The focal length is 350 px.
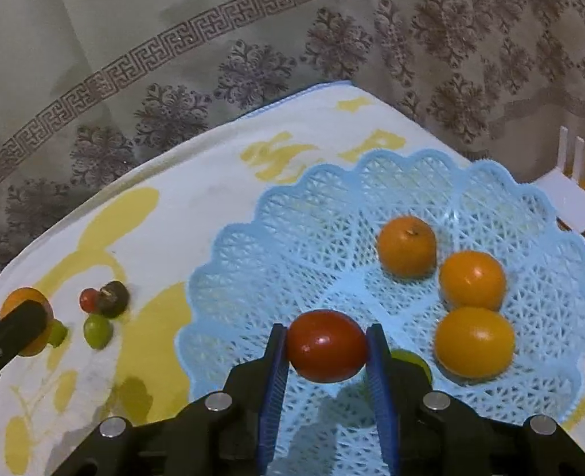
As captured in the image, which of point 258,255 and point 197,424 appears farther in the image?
point 258,255

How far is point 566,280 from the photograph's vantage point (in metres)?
0.14

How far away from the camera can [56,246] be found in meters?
0.49

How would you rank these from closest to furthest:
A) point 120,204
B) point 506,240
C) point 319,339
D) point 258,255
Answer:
point 319,339 → point 506,240 → point 258,255 → point 120,204

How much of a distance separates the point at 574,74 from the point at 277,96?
0.74 metres

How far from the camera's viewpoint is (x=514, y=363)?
142mm

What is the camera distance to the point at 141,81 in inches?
19.61

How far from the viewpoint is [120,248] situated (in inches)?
15.58

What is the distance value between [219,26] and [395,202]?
17.60 inches

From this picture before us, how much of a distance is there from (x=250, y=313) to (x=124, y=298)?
17.7cm

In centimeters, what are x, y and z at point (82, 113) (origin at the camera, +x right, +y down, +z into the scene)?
(-36.7, -21.4, 50.4)

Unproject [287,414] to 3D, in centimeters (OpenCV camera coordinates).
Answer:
(-0.4, 8.8, 16.2)

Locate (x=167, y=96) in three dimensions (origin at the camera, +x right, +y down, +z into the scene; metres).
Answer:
(-0.213, -0.235, 0.530)

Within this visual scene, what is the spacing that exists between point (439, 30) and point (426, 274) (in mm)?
491

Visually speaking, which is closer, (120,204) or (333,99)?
(333,99)

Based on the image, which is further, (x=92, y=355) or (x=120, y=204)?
(x=120, y=204)

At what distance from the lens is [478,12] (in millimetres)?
526

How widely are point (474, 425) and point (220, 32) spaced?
1.954 ft

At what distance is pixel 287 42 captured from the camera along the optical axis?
0.53 m

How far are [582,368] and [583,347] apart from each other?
11mm

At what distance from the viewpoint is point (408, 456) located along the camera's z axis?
60 millimetres

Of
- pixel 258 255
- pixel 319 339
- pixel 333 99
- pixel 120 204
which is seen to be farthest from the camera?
pixel 120 204

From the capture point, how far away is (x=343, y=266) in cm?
24.3
